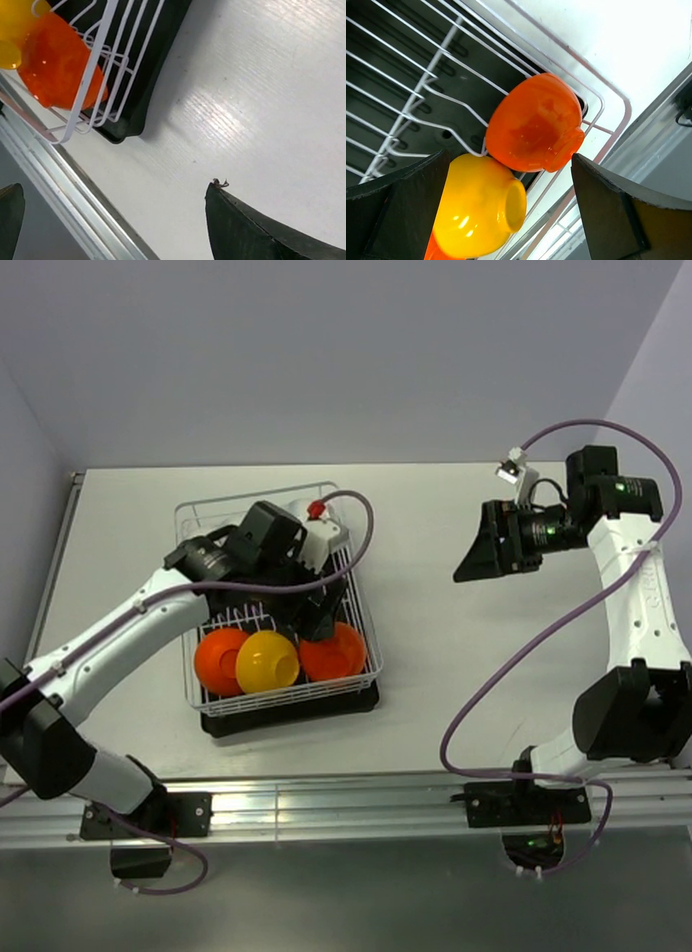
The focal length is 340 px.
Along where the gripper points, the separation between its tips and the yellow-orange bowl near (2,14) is 0.267 m.
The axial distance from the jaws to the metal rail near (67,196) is 0.212 m.
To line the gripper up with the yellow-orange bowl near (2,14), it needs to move 0.131 m left.
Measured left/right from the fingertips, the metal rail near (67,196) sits 0.091 m left.
